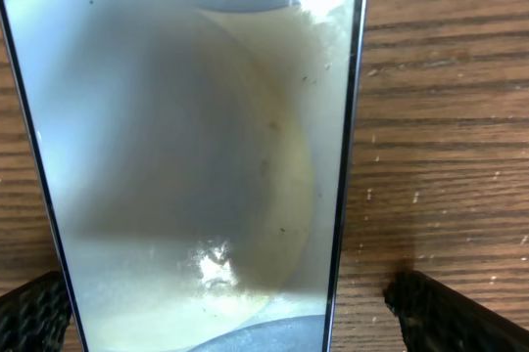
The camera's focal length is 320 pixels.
Seen from the wrist camera, the phone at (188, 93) is offset from the fingertips by 0.007 m left.
